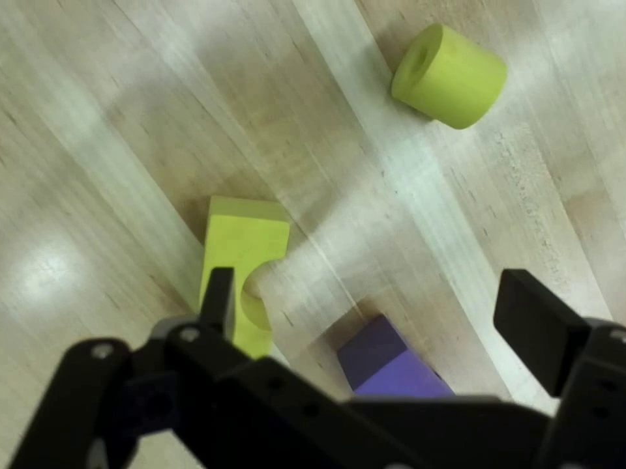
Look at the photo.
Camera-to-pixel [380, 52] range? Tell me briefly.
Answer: 240 mm from the camera.
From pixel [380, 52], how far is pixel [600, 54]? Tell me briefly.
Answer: About 121 mm.
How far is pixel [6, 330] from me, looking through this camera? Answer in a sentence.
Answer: It's roughly 247 mm from the lens.
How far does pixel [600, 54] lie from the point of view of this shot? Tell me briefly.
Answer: Close to 264 mm.
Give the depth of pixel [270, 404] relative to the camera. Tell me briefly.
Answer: Depth: 83 mm.
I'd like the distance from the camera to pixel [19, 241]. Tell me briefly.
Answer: Looks like 234 mm.
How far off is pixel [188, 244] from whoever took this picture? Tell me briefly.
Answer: About 251 mm.
